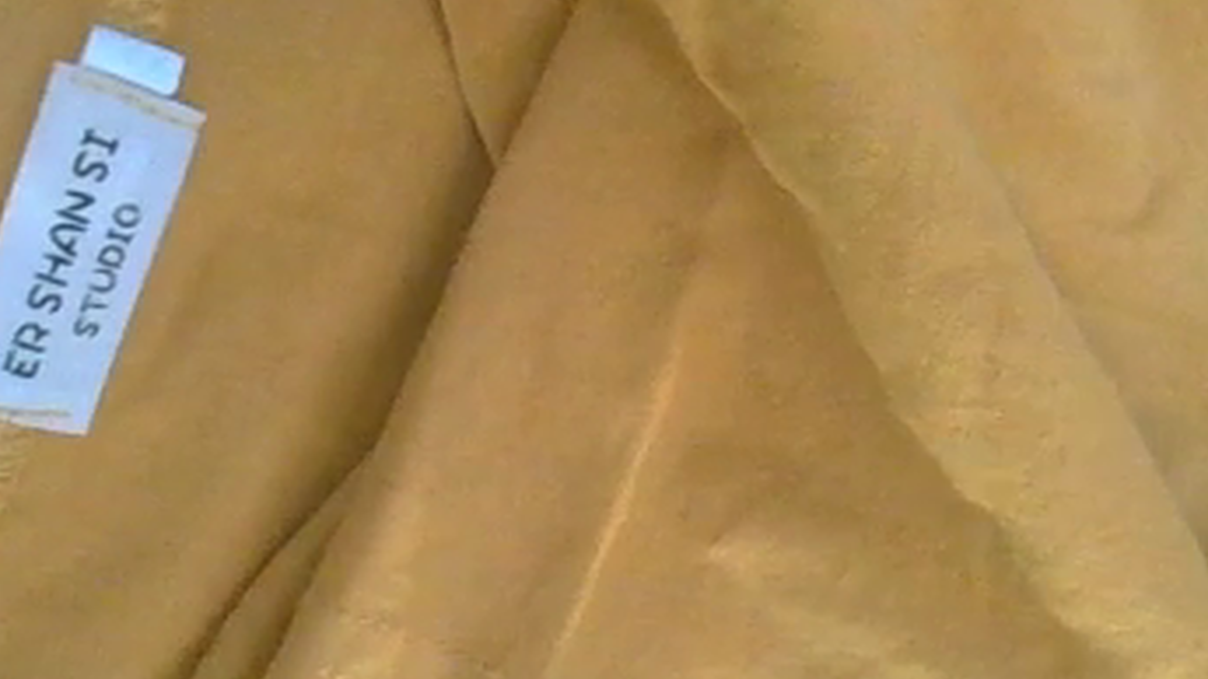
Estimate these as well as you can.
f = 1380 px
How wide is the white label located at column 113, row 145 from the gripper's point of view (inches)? 0.7 inches
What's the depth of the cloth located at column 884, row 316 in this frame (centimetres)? 14.8 centimetres
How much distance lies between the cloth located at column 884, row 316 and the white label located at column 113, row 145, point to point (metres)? 0.086 metres
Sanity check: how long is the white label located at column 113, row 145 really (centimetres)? 4.5 centimetres
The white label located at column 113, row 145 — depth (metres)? 0.150 metres
